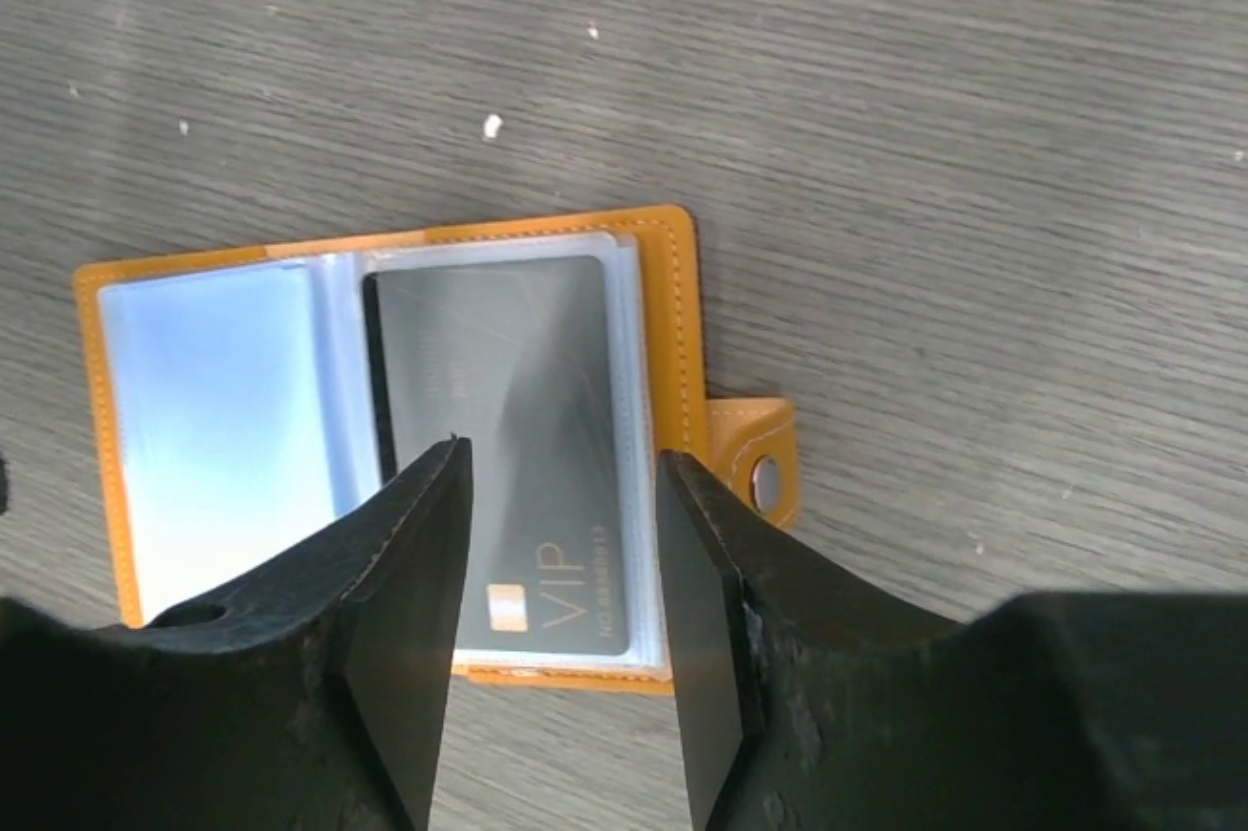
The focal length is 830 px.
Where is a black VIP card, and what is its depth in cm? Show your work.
Position in the image: (492, 363)
Endpoints: (483, 266), (509, 649)
Span in the image = √((509 - 483)² + (649 - 266)²) = 384 px
Actual span ≈ 8.5 cm
Distance from the camera = focal length × actual span / span in the image = 830 × 8.5 / 384 = 18.4 cm
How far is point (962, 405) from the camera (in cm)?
16.2
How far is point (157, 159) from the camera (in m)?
0.204
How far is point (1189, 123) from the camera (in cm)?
14.7
